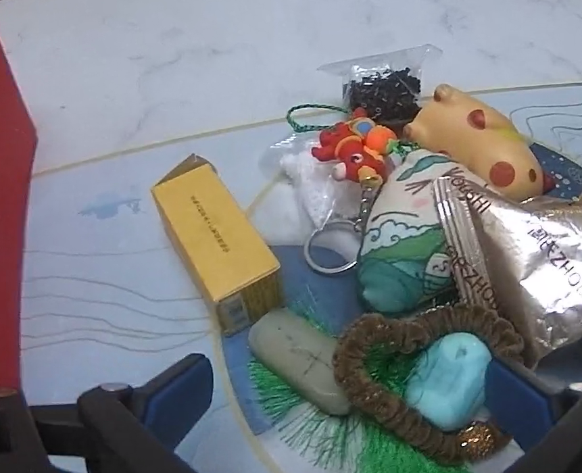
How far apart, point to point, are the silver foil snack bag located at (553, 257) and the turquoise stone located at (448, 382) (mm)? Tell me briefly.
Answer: They're about 62 mm apart.
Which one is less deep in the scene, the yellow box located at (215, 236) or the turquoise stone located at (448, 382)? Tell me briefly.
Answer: It's the turquoise stone.
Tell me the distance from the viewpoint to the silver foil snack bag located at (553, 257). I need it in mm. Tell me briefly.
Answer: Roughly 173 mm.
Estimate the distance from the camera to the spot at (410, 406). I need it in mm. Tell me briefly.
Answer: That's 172 mm.
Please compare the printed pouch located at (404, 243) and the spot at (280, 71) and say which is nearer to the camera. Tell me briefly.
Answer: That's the printed pouch located at (404, 243).
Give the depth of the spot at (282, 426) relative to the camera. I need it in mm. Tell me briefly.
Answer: Roughly 187 mm.
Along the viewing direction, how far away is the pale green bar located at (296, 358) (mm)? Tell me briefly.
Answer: Roughly 187 mm from the viewpoint.
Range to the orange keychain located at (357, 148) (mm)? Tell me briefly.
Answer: About 225 mm.
